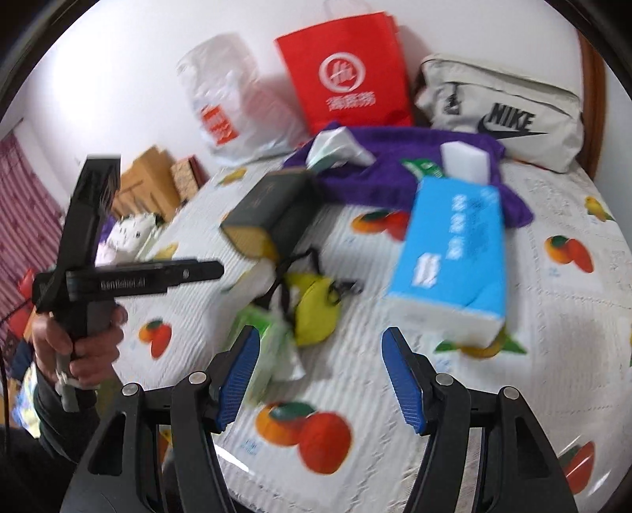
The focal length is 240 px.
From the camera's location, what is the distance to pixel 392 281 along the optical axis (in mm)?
167

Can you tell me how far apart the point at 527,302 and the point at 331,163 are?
0.319 m

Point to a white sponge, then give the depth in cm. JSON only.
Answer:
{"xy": [464, 162], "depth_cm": 24.2}

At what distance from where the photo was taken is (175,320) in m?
0.278

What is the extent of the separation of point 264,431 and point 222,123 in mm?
541

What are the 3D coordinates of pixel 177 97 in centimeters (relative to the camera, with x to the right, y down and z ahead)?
(-50.1, -59.5, 57.7)

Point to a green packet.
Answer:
[265,339]

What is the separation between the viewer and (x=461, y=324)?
0.488ft

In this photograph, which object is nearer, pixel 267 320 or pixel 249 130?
pixel 267 320

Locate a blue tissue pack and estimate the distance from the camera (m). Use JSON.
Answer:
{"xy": [454, 261], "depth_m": 0.156}

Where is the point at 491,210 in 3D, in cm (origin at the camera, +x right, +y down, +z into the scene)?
(15.3, -5.2, 17.5)

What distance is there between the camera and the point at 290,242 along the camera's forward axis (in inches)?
11.20

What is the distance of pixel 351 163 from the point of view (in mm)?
379

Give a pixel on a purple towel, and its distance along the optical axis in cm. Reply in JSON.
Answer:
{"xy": [399, 174], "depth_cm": 33.2}

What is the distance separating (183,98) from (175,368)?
32.93 inches

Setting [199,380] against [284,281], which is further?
[284,281]

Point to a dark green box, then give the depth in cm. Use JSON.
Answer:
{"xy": [269, 209], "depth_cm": 25.7}

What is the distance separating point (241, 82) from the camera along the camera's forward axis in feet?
1.170

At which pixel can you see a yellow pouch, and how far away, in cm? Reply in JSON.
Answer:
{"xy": [316, 312], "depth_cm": 20.7}

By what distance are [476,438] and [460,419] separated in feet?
0.412

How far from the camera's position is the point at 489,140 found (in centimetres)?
29.0

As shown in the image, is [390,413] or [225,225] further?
[225,225]

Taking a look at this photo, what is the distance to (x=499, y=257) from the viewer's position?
0.481 ft
